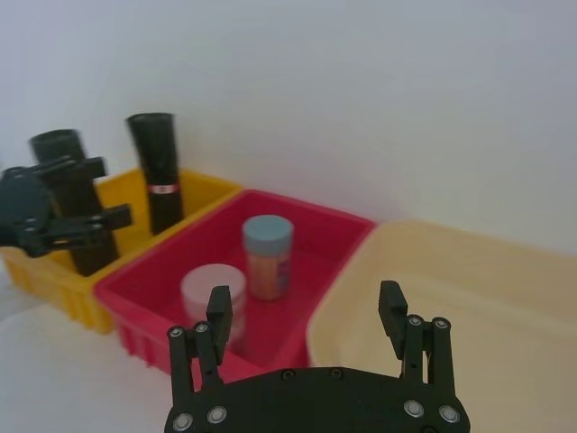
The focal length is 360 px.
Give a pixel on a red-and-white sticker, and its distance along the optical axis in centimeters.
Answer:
[163,188], 43.4 centimeters

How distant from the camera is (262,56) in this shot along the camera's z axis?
415 millimetres

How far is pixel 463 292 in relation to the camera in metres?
0.38

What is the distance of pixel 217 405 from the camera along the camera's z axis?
0.331 feet

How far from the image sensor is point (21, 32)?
55.6cm

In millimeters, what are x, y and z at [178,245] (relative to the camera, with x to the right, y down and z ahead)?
(-113, 29, 356)

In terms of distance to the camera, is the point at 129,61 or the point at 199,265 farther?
the point at 129,61

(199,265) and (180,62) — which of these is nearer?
(199,265)

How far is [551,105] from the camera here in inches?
12.01

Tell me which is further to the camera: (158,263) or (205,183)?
(205,183)

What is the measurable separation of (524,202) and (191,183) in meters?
0.40

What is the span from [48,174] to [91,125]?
13.04 inches

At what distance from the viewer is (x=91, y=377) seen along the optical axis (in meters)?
0.29

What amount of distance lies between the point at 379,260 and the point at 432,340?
0.810ft

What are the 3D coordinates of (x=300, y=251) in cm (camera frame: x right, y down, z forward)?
(1.3, 4.4, 44.6)

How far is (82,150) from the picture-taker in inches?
13.49

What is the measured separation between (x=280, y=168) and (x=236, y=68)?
5.26 inches

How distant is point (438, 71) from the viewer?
33.7 cm
